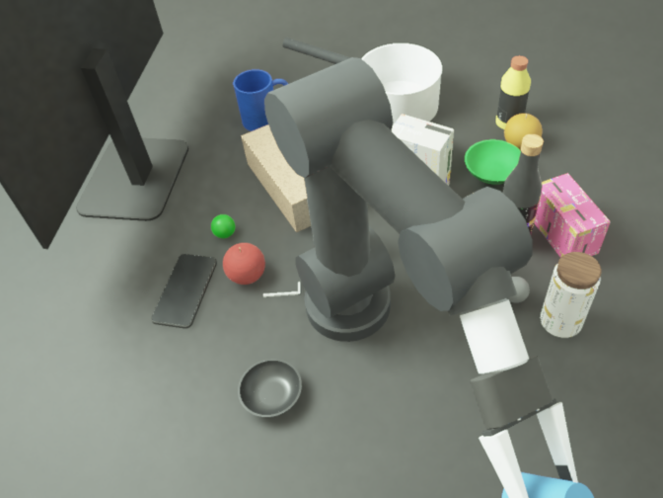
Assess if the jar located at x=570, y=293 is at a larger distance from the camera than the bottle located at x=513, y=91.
no
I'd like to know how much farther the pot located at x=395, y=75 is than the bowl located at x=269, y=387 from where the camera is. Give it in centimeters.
about 44 cm
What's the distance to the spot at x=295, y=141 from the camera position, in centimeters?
about 76 cm
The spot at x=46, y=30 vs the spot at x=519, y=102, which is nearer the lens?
the spot at x=46, y=30
